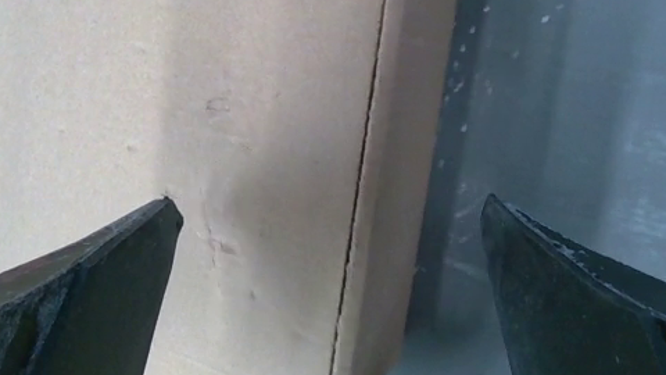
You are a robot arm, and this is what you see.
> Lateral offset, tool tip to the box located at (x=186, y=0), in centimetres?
The lateral offset of the box located at (x=186, y=0) from the gripper fingertips is 4.2 centimetres to the left.
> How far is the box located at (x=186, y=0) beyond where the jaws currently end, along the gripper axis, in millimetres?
The gripper's remaining advance to be level with the box located at (x=186, y=0) is 54 millimetres.
